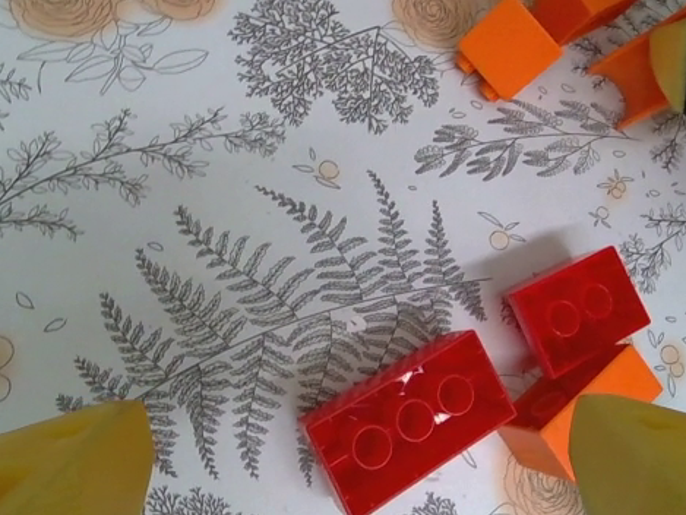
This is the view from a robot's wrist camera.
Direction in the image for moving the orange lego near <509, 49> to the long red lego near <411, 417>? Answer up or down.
down
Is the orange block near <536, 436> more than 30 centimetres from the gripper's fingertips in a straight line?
nope
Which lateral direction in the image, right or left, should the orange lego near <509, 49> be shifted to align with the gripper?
left
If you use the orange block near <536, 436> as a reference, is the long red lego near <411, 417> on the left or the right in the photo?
left
